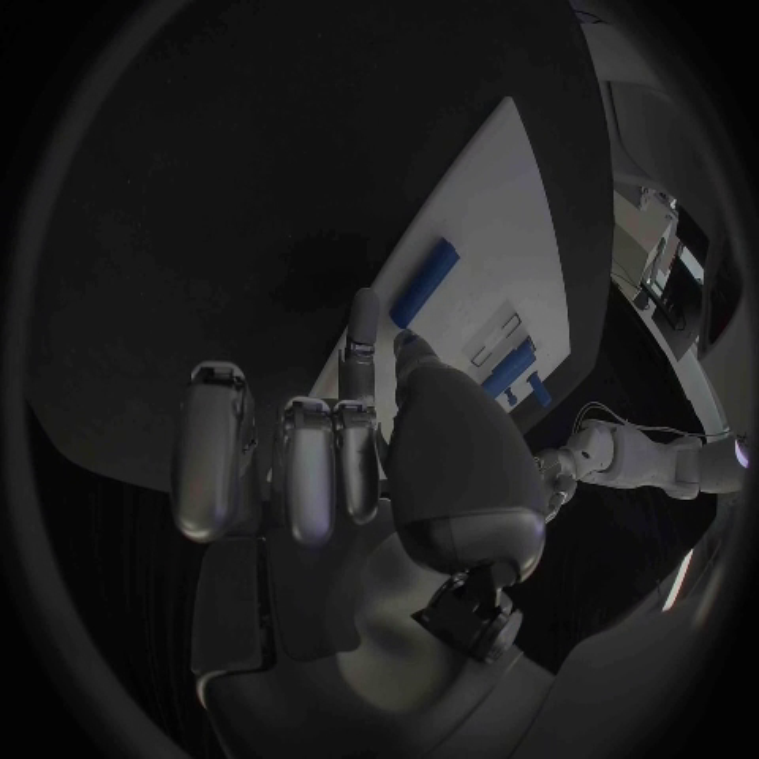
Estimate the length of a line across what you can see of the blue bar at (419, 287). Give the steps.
Actual span ≈ 5.1 cm
Edge pixels: (394, 322), (452, 244)
Span in the image = √((452 - 394)² + (322 - 244)²) = 97 px
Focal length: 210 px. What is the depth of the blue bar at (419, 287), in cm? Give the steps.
Depth = focal length × actual span / span in the image = 210 × 5.1 / 97 = 11.0 cm
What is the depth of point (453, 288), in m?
0.142
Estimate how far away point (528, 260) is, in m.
0.140
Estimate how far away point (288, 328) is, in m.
0.128
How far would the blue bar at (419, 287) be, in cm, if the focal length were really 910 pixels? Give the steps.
Depth = focal length × actual span / span in the image = 910 × 5.1 / 97 = 47.8 cm
